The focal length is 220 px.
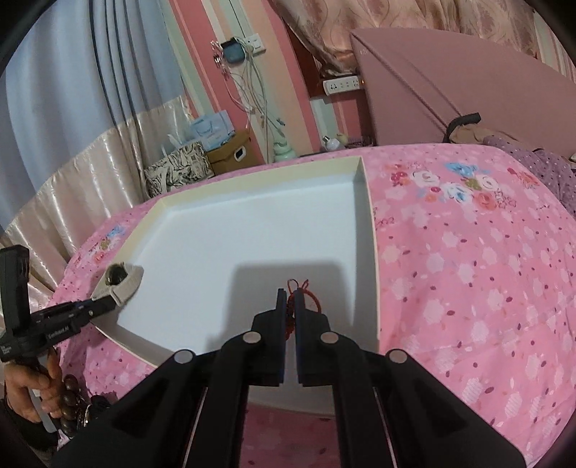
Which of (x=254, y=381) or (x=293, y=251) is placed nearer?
(x=254, y=381)

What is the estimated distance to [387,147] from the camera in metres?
0.290

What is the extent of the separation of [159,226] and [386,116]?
0.786 m

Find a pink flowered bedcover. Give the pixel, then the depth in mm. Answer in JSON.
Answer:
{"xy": [468, 274], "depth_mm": 120}

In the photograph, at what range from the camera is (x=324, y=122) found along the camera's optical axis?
0.866 meters

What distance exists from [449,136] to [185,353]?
0.926 metres

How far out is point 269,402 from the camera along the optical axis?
0.110m

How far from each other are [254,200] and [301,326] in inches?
8.81

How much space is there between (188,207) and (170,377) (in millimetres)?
322

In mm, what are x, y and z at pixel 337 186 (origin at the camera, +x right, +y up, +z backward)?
(57, 59, -254)

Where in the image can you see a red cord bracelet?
(310, 293)

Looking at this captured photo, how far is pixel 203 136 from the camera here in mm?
887

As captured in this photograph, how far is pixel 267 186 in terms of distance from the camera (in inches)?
11.04

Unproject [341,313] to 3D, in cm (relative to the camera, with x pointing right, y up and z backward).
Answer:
(3.6, -5.3, -14.4)

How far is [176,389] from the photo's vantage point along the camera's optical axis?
0.048m

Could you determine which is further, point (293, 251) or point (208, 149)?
point (208, 149)

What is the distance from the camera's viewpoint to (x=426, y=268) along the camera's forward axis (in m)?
0.138

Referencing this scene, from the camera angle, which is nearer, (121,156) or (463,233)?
(463,233)

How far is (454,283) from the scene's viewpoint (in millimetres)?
120
